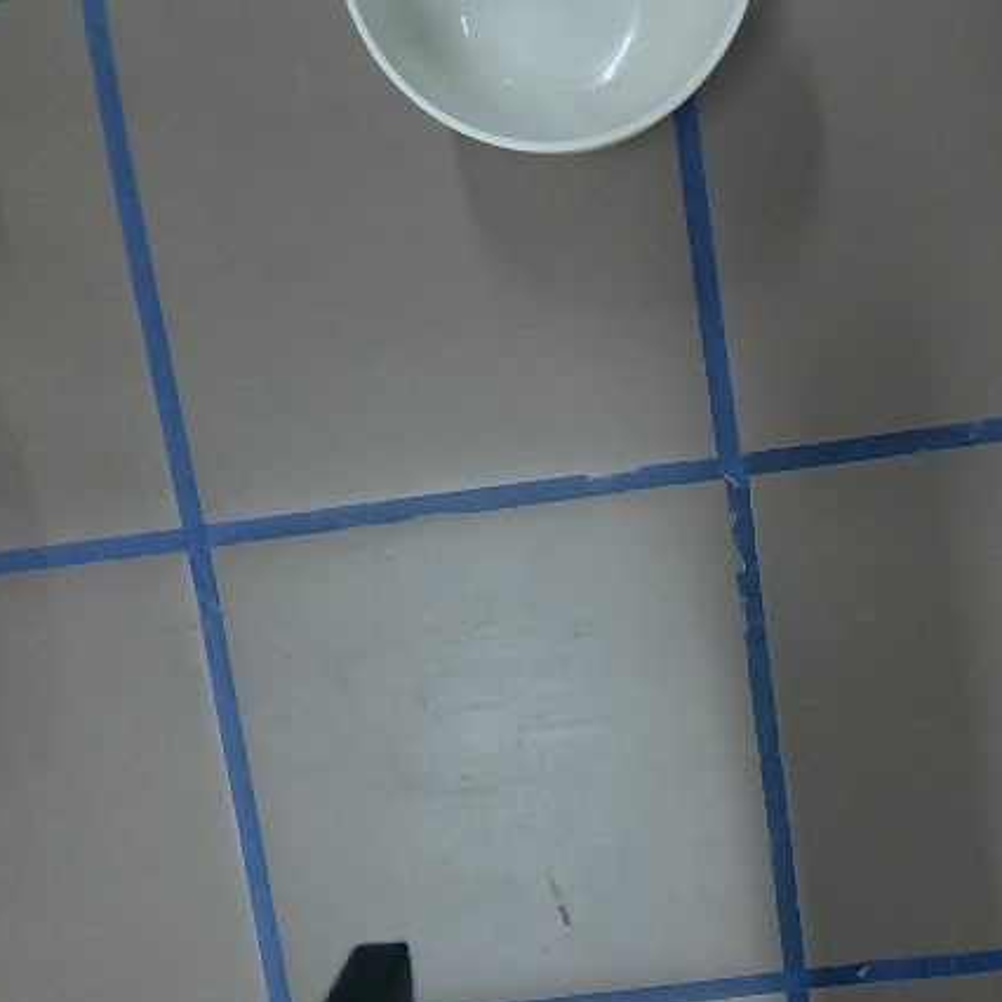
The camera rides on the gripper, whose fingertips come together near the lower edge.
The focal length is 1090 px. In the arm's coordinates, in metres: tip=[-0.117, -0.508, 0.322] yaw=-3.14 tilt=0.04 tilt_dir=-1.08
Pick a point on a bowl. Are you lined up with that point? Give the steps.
Bowl: pixel (537, 76)
Spot straight below the gripper: (703, 641)
Gap right in the picture ≈ -0.064 m
Gap up in the picture ≈ 0.237 m
Picture right, in the arm's axes = (cos(yaw), sin(yaw)) = (cos(-3.14), sin(-3.14)) = (-1.000, -0.002)
Picture up, in the arm's axes = (-sin(yaw), cos(yaw)) = (0.002, -1.000)
Move = gap right · picture right + gap up · picture up = -0.064 · (-1.000, -0.002) + 0.237 · (0.002, -1.000) = (0.064, -0.237) m
New position = tip + move = (-0.117, -0.508) + (0.064, -0.237) = (-0.053, -0.745) m
Length of the move = √(0.064² + (-0.237)²) = 0.245 m
Lined up (within 0.02 m)? 0.245 ≥ 0.02, so no
